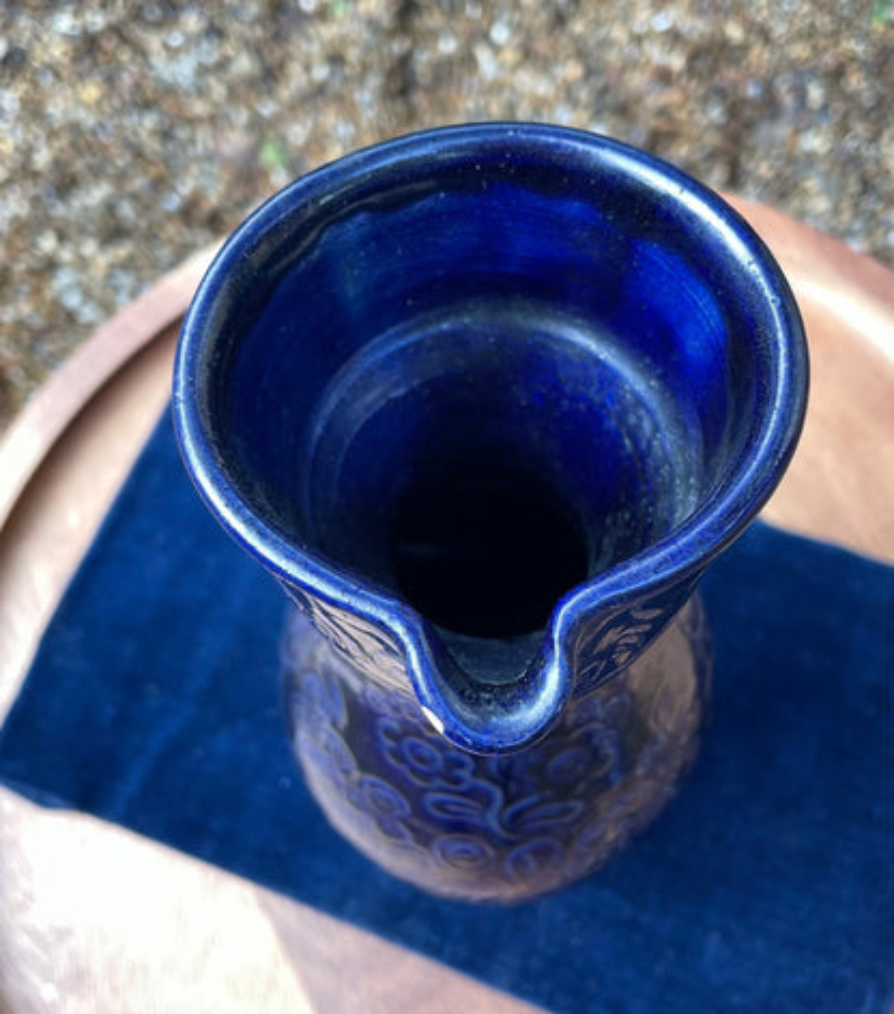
### Is the breadth of the jug rim smaller than 5 inches? Write 1 for yes and 0 for no.
1

### If I'm looking through this camera, how far away is the jug rim in inches?
About 11.0 inches

